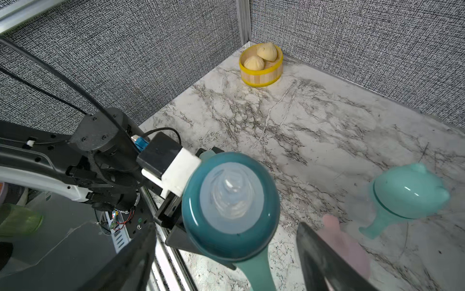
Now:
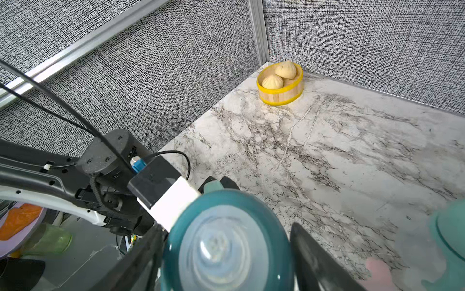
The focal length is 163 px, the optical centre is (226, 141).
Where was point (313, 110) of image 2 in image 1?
[290, 93]
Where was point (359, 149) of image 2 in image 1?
[324, 129]
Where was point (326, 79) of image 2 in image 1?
[302, 64]
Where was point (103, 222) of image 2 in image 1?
[85, 198]
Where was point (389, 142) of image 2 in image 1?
[348, 125]
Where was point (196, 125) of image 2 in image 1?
[176, 103]
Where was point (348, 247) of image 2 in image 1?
[310, 209]
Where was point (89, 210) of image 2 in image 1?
[69, 187]
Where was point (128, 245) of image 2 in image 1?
[110, 220]
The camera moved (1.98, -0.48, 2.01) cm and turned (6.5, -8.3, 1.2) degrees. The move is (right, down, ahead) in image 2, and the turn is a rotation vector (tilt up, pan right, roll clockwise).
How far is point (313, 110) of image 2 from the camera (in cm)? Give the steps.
Same point in image 1: (290, 93)
Lens distortion: small
With the camera's turn undone = (290, 93) rotated by (-6.5, 8.3, -1.2) degrees = (316, 108)
Shift in x = 316 - 313 = 3 px, too small to triangulate
Estimated depth ~ 54.2 cm
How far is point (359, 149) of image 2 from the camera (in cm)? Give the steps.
Same point in image 1: (324, 129)
Lens distortion: small
With the camera's turn undone = (324, 129) rotated by (-6.5, 8.3, -1.2) degrees = (359, 145)
Shift in y = 145 - 149 = -4 px, too small to triangulate
Estimated depth ~ 42.2 cm
